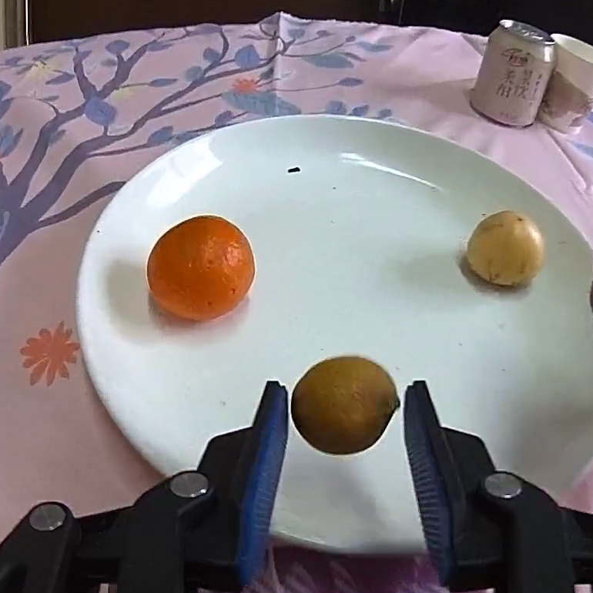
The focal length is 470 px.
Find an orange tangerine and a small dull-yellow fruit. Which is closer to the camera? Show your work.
Orange tangerine: at (199, 266), depth ≈ 18.0 cm
Small dull-yellow fruit: at (344, 405), depth ≈ 11.4 cm
Compare the depths: 11.4 < 18.0
Closer: small dull-yellow fruit
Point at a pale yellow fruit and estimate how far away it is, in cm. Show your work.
Location: (504, 247)
Edges: (488, 285), (523, 214)
Span in the image = √((523 − 488)² + (285 − 214)²) = 79 px
Real span ≈ 4.1 cm
Distance from the camera = focal length × real span ÷ span in the image = 470 × 4.1 ÷ 79 = 24.4 cm
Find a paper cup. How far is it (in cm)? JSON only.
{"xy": [579, 82], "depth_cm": 37.0}
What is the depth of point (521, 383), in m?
0.205
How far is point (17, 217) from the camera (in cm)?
23.7
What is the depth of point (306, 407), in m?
0.118
